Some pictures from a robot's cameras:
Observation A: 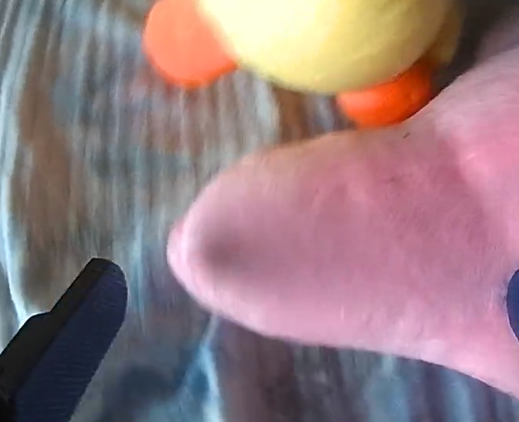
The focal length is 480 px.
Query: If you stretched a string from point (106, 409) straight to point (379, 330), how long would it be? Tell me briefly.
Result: About 9.0 centimetres.
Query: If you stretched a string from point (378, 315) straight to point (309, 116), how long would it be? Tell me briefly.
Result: Just about 9.4 centimetres.
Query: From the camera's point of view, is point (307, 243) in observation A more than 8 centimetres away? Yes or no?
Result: Yes
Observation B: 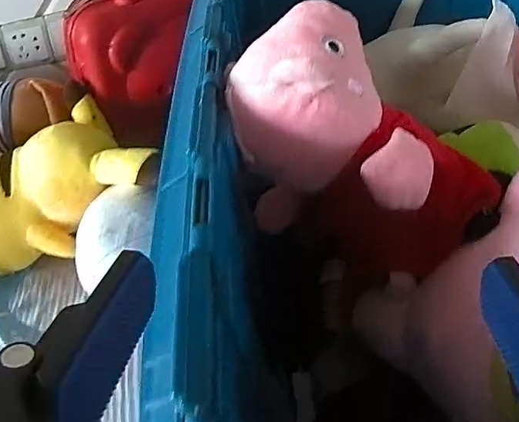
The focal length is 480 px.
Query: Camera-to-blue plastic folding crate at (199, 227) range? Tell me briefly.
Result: About 18.7 centimetres.
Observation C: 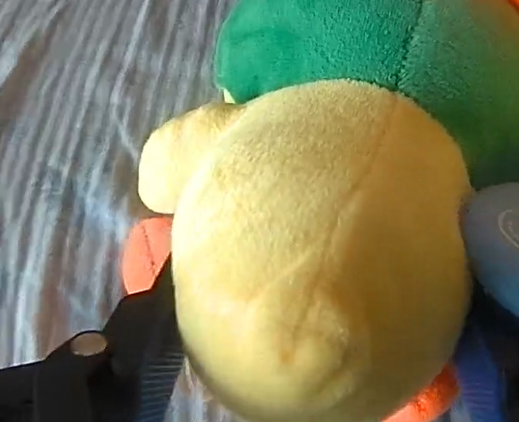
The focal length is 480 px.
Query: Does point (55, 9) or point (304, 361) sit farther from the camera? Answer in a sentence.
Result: Point (55, 9) is the more distant one.
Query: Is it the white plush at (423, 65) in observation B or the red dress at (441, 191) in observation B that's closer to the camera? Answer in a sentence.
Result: The nearer one is the red dress.
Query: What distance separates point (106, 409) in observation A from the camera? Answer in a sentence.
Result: It's roughly 14.0 centimetres from the lens.
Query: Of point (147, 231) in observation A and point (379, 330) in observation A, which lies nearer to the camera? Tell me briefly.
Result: Going with point (379, 330) in observation A.
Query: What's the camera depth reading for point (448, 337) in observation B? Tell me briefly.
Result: About 23.2 centimetres.
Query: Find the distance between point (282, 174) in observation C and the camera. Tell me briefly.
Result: Maybe 9.4 centimetres.
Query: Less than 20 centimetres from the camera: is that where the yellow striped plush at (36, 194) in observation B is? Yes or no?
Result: No
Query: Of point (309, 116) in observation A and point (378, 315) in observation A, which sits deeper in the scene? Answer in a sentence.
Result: Point (309, 116) in observation A is farther.
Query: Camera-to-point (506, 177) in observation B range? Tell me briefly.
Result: About 28.2 centimetres.
